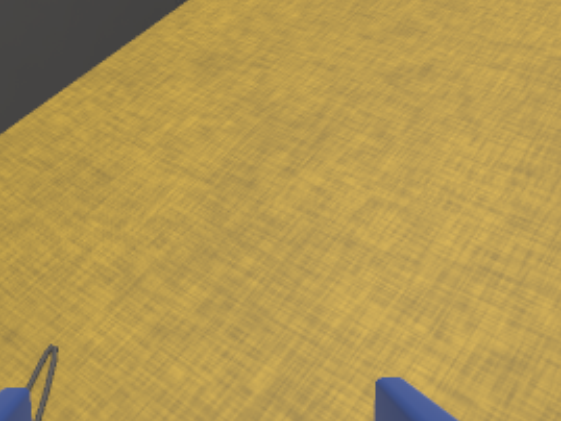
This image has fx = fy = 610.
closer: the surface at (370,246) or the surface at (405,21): surface at (370,246)
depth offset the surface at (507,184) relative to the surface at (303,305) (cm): 6.4
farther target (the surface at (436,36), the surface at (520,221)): surface at (436,36)
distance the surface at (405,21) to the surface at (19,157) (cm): 31.9
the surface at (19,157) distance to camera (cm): 41.3
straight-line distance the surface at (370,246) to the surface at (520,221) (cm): 8.8
